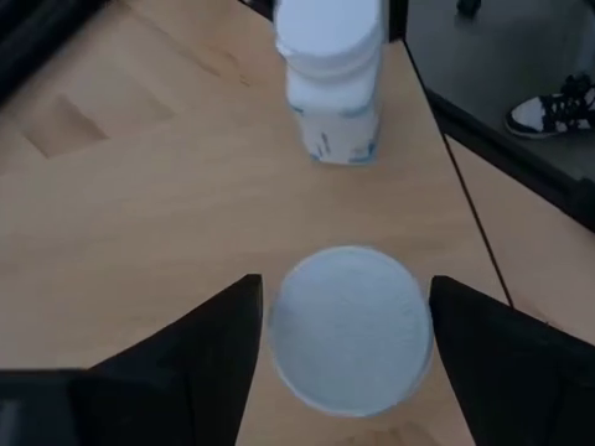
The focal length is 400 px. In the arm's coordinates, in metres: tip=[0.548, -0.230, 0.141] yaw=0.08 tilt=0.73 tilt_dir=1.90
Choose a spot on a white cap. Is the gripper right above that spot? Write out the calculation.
White cap: pixel (351, 325)
Where the gripper would land: (354, 296)
Error right in the image: about 0.000 m
Error up in the image: about -0.009 m
Image right, in the arm's axes = (cos(yaw), sin(yaw)) = (cos(0.08), sin(0.08)) = (0.997, 0.080)
Image up, in the arm's axes = (-sin(yaw), cos(yaw)) = (-0.080, 0.997)
Move = error right * image right + error up * image up = 0.000 * (0.997, 0.080) + (-0.009) * (-0.080, 0.997) = (0.001, -0.009) m
Goal = tip + move = (0.548, -0.230) + (0.001, -0.009) = (0.549, -0.239) m
Distance to move = sqrt(0.001^2 + (-0.009)^2) = 0.009 m
Lined up (within 0.02 m)? 0.009 < 0.02, so yes
